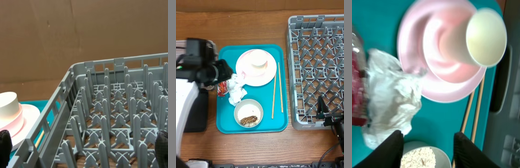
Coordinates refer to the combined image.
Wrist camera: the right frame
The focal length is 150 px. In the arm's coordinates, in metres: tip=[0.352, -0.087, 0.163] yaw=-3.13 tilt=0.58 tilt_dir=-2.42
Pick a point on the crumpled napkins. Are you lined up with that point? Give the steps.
Crumpled napkins: at (393, 100)
Going straight down, the gripper lands at: (387, 101)
Gap right in the picture ≈ 0.009 m
Gap up in the picture ≈ 0.001 m
Picture right, in the arm's axes = (cos(yaw), sin(yaw)) = (cos(-3.13), sin(-3.13)) = (-1.000, -0.012)
Picture up, in the arm's axes = (-sin(yaw), cos(yaw)) = (0.012, -1.000)
Move = gap right × picture right + gap up × picture up = 0.009 × (-1.000, -0.012) + 0.001 × (0.012, -1.000) = (-0.009, -0.001) m
Target = tip + move = (0.352, -0.087) + (-0.009, -0.001) = (0.343, -0.088) m
Distance to move = √((-0.009)² + (-0.001)²) = 0.009 m
Lined up (within 0.02 m)? 0.009 < 0.02, so yes
